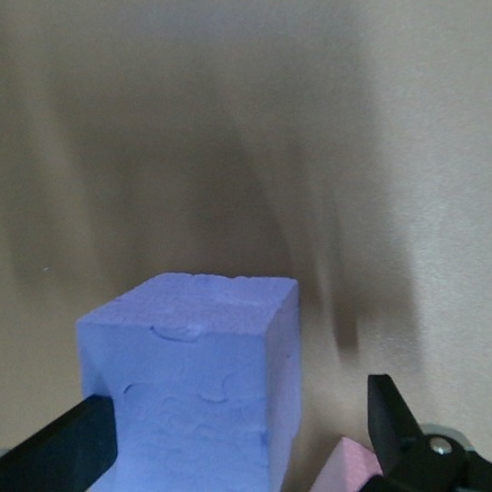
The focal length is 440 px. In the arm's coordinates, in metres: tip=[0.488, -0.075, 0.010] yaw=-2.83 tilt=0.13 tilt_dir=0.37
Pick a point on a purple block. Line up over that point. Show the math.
Purple block: at (193, 354)
Going straight down, the gripper lands at: (240, 382)
Offset right in the image ≈ -0.006 m
Offset up in the image ≈ 0.028 m
Image right, in the arm's axes = (cos(yaw), sin(yaw)) = (cos(-2.83), sin(-2.83)) = (-0.952, -0.307)
Image up, in the arm's axes = (-sin(yaw), cos(yaw)) = (0.307, -0.952)
Move = offset right × image right + offset up × image up = -0.006 × (-0.952, -0.307) + 0.028 × (0.307, -0.952) = (0.014, -0.025) m
Target = tip + move = (0.488, -0.075) + (0.014, -0.025) = (0.502, -0.100) m
Length of the move = √(0.014² + (-0.025)²) = 0.029 m
Lined up before the move (within 0.02 m)? 0.029 ≥ 0.02, so no
